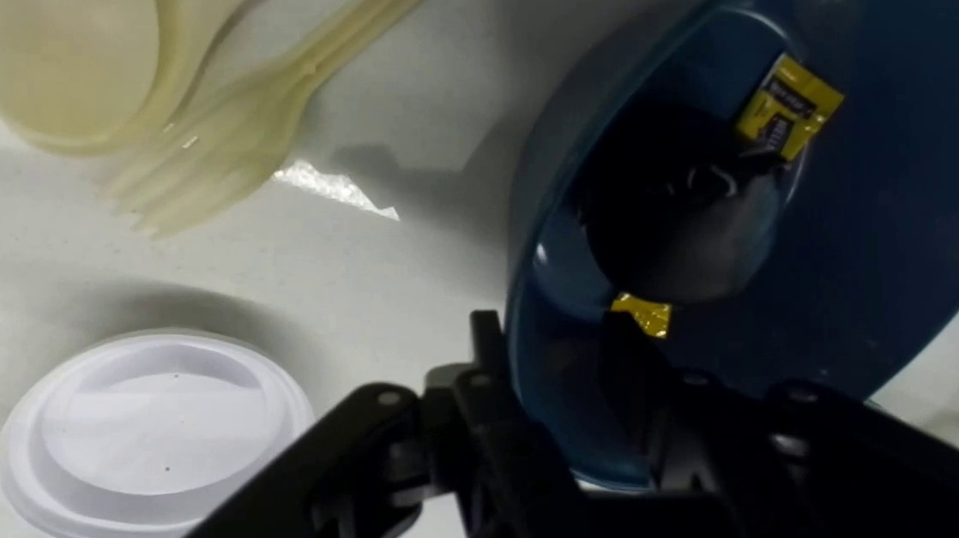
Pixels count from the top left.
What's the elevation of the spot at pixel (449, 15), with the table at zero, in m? Its height is 0.000 m.
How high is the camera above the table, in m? It's 0.178 m up.
